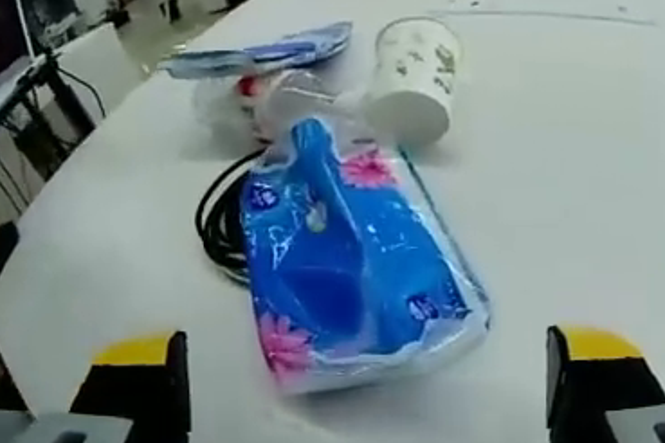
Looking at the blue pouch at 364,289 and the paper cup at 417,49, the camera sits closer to the blue pouch.
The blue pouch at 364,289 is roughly 96 millimeters across.
